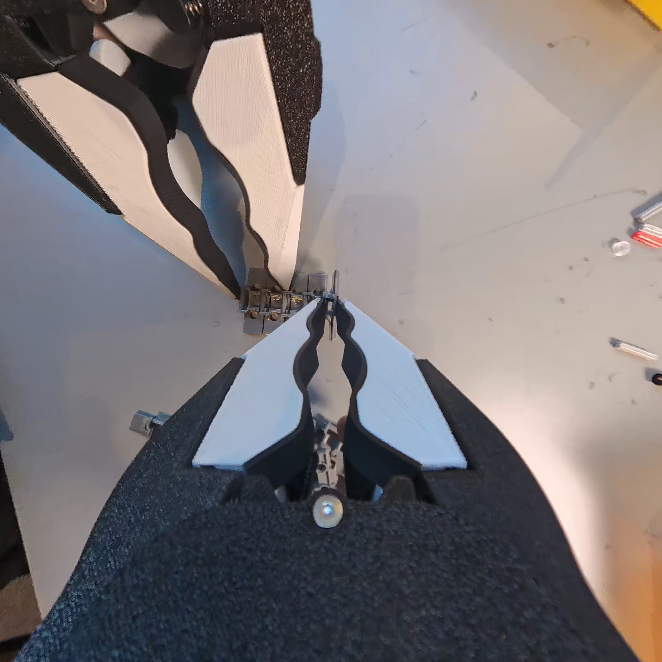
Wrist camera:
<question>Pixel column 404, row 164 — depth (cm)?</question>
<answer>Around 16.2 cm</answer>
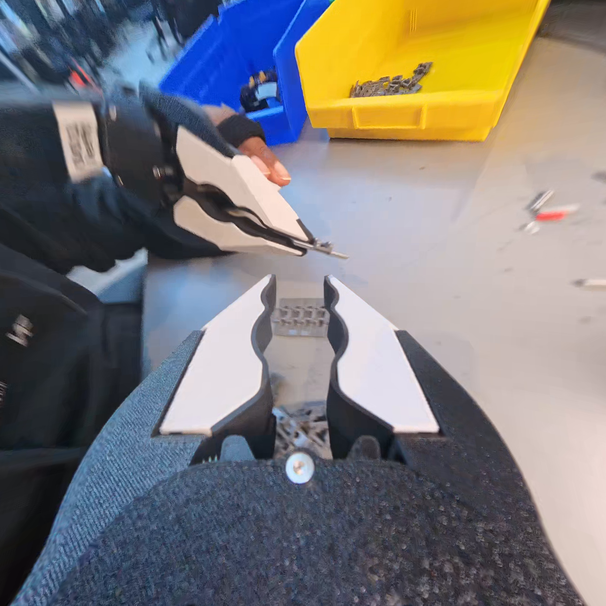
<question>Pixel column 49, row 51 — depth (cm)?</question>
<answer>Around 318.4 cm</answer>
